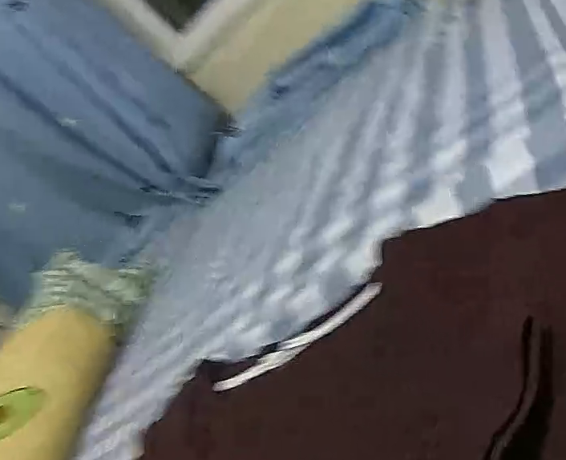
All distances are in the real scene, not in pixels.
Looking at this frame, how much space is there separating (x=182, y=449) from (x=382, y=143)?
36.7cm

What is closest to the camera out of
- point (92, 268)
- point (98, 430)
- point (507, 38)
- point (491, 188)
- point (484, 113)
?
point (491, 188)

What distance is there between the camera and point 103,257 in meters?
1.62

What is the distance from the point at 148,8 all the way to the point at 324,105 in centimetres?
63.0

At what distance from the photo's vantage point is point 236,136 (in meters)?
1.24

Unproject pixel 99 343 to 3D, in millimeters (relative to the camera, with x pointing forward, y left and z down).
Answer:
(919, 297, 165)

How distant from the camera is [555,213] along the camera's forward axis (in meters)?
0.28

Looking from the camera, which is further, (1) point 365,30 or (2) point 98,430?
(1) point 365,30

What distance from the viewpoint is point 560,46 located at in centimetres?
46.8

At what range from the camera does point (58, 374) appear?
2.763 feet

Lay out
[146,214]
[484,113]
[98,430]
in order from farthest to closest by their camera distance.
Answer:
[146,214] > [98,430] > [484,113]

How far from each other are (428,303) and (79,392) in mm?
677

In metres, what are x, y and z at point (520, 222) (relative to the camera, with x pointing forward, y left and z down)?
(0.305, -0.126, -0.007)

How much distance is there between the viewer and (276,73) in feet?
4.02

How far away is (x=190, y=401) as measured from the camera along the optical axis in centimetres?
49.2

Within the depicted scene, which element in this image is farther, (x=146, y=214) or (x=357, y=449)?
(x=146, y=214)

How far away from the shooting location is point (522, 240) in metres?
0.29

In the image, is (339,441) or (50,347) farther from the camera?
(50,347)

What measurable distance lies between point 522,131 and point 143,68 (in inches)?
38.61

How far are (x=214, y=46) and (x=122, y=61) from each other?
0.20 m

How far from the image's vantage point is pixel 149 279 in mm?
1133

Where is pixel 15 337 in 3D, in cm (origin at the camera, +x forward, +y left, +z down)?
(93.0, 45.7, 15.3)

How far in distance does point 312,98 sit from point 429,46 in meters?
0.35
